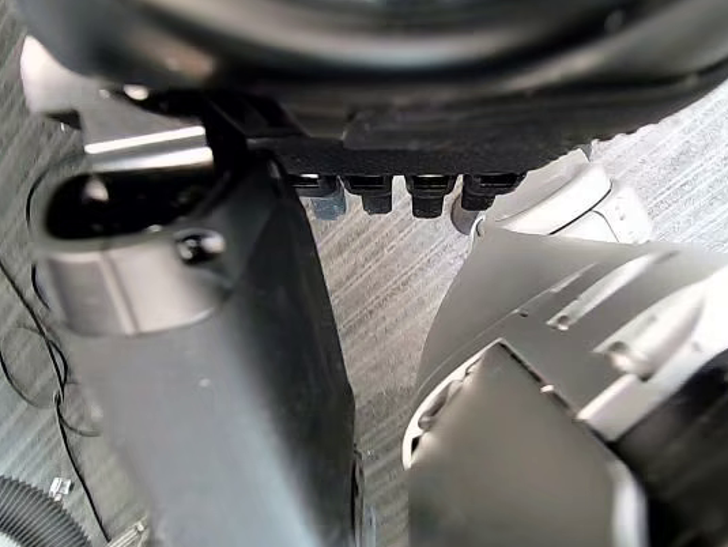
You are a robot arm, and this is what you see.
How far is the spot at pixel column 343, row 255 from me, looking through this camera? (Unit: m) Approx. 0.665 meters.
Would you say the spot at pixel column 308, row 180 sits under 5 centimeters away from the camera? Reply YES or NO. NO.
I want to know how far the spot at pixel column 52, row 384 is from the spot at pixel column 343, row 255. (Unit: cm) Approx. 65.9 centimeters.
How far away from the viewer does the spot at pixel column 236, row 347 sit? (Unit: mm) Approx. 46 millimeters.
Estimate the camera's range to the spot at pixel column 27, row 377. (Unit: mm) Approx. 860 millimeters.
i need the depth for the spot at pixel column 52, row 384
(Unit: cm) Approx. 85.2 centimeters.
